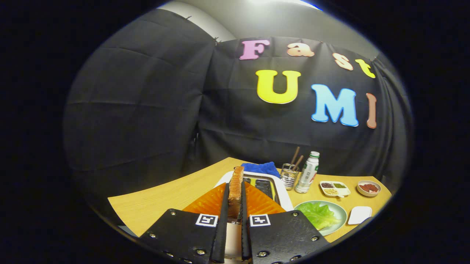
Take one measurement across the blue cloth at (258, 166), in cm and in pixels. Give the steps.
Actual size ~ 16.7 cm
Edge pixels: (242, 163), (277, 170)
Size in the image = sqrt((277 - 242)**2 + (170 - 163)**2) = 36 px
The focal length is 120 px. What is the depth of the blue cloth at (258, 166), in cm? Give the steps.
Distance from the camera = focal length * actual size / size in the image = 120 * 16.7 / 36 = 55.7 cm
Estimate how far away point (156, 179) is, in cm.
68.7
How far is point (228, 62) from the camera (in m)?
0.907
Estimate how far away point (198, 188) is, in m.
0.410
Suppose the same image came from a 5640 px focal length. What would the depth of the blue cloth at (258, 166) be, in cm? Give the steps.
Distance from the camera = focal length * actual size / size in the image = 5640 * 16.7 / 36 = 2616.3 cm
